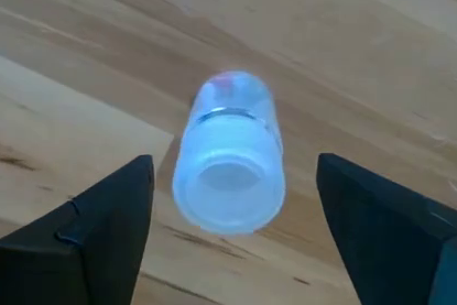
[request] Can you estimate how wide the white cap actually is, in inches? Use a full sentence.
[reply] The real-world width of the white cap is close to 1.2 inches.
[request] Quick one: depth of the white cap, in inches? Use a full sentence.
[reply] The picture puts the white cap at a depth of 3.9 inches.
